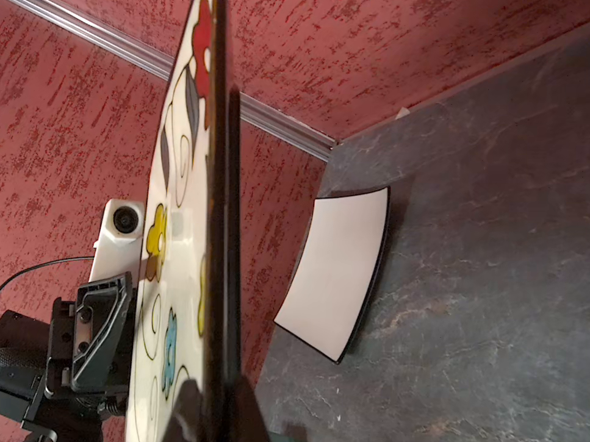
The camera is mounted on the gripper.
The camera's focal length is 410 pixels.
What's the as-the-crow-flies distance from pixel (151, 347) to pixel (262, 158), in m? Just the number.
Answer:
0.689
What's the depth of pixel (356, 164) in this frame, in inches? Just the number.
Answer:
28.3
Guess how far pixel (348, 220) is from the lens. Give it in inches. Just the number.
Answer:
25.1
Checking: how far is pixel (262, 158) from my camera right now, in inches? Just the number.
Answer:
32.7
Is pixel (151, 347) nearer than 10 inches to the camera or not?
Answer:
yes
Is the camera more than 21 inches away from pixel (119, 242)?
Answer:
no
